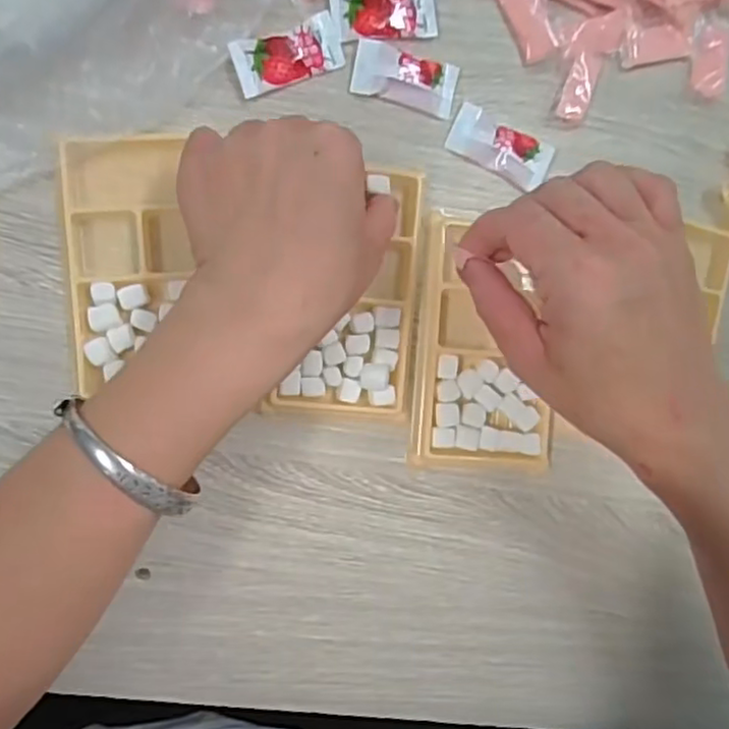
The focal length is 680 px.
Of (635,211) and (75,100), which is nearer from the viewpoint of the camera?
(635,211)

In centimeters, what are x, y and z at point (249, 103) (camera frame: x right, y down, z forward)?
(-6.0, -13.6, 35.3)

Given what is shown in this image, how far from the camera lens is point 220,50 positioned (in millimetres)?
350

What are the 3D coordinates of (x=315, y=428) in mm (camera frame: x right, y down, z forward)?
(-26, 33, 355)

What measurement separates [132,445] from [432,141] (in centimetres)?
23.0

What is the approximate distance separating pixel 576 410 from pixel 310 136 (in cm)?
15.5

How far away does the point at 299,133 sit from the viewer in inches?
10.86

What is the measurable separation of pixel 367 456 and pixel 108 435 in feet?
0.485

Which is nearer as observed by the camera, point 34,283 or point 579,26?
point 34,283

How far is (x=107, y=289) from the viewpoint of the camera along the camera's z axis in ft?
1.081

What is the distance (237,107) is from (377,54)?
0.079 meters

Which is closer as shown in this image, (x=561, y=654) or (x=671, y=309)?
(x=671, y=309)

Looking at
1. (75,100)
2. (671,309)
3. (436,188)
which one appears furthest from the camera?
(436,188)

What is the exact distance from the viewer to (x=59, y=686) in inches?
12.79

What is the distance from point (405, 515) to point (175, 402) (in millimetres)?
159

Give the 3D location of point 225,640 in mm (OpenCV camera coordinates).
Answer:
(-71, 142, 348)

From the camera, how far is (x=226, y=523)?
0.350 metres

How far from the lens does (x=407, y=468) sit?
0.364 metres

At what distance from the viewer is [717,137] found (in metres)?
0.402

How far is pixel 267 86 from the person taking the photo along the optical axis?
1.153 ft

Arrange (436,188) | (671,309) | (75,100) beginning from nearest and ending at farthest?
(671,309)
(75,100)
(436,188)

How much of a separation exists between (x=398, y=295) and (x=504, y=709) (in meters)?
0.234

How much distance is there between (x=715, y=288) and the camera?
0.389 meters
